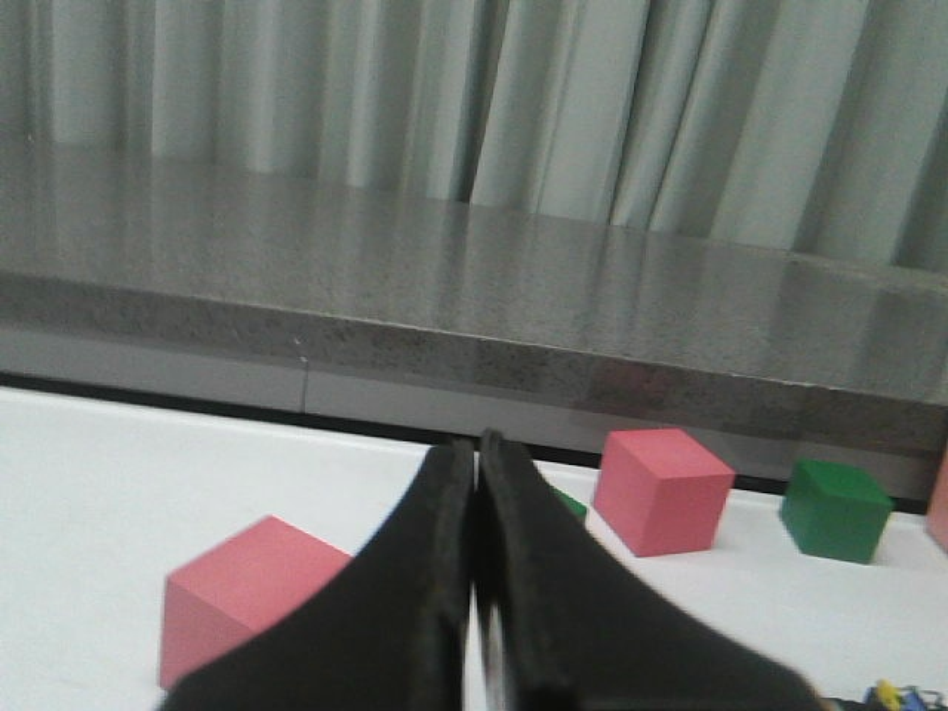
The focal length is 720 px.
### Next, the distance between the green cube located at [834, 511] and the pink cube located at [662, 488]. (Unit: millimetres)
132 mm

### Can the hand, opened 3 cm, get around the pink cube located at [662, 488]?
nope

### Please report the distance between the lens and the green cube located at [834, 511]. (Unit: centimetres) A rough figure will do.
49 cm

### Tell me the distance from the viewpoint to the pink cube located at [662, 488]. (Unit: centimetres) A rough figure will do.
46 cm

